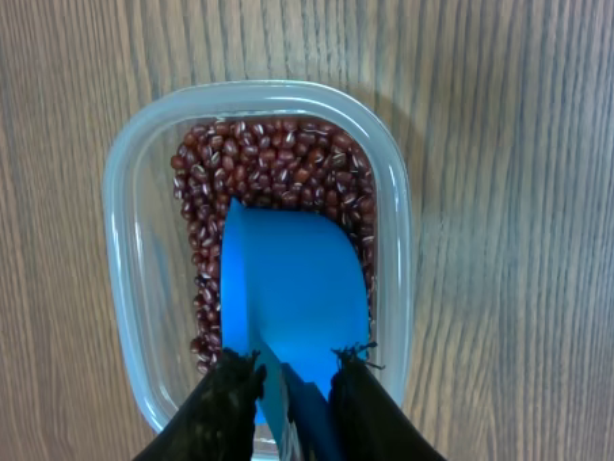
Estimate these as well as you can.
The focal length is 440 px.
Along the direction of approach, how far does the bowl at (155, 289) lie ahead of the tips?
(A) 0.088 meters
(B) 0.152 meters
(A)
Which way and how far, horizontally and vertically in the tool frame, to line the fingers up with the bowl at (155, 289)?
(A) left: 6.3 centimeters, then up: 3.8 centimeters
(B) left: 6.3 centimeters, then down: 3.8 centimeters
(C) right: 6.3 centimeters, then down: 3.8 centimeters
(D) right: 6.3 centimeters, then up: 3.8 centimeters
(B)
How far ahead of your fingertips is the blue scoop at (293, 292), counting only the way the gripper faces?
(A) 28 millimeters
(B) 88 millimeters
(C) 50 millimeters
(C)
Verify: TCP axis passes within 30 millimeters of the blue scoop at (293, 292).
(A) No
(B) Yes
(B)
